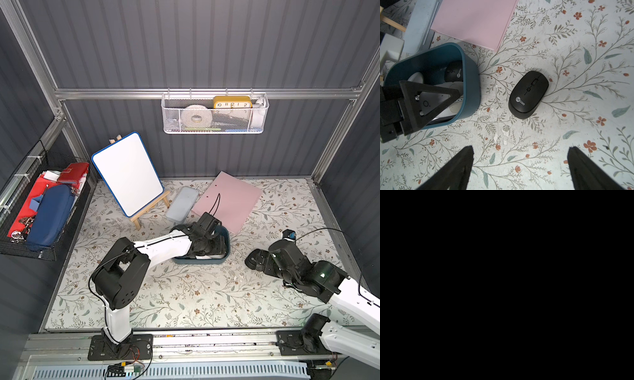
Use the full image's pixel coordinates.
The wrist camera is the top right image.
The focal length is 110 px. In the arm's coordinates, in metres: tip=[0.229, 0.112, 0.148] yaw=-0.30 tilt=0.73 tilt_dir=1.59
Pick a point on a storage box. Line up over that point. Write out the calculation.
Storage box: pixel (468, 88)
Going straight down, the gripper lands at: (540, 131)
Error right in the image ≈ -0.133 m
Error up in the image ≈ 0.078 m
Image right, in the arm's axes = (cos(yaw), sin(yaw)) = (cos(-0.30), sin(-0.30)) = (0.955, -0.296)
Image up, in the arm's axes = (-sin(yaw), cos(yaw)) = (0.296, 0.955)
Move = error right × image right + error up × image up = -0.133 × (0.955, -0.296) + 0.078 × (0.296, 0.955) = (-0.104, 0.114) m
New position = tip + move = (0.229, 0.112) + (-0.104, 0.114) = (0.125, 0.226) m
Length of the move = √((-0.104)² + 0.114²) = 0.154 m
Lined up to begin with (within 0.02 m)? 0.154 ≥ 0.02, so no
